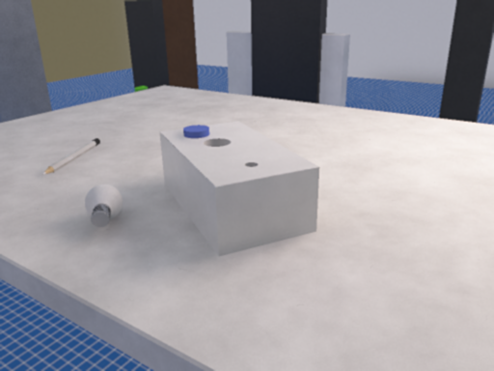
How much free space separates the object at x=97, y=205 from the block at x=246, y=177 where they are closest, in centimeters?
5.8
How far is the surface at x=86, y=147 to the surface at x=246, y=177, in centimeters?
35.9
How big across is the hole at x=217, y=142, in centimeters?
2.9
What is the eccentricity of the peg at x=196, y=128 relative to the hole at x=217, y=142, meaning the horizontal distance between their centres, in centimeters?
3.8
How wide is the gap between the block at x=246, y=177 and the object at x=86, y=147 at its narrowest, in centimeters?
15.4
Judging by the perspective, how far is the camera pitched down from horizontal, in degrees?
23
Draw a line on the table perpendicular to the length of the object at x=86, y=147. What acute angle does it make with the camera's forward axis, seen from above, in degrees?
79
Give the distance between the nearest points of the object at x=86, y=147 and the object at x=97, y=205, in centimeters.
14.1
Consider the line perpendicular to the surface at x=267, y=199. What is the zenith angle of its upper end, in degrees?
90
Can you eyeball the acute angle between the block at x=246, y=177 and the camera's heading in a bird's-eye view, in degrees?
24
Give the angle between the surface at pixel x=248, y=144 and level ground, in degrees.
0
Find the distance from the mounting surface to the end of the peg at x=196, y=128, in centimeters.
0.7
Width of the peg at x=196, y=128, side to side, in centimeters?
2.8
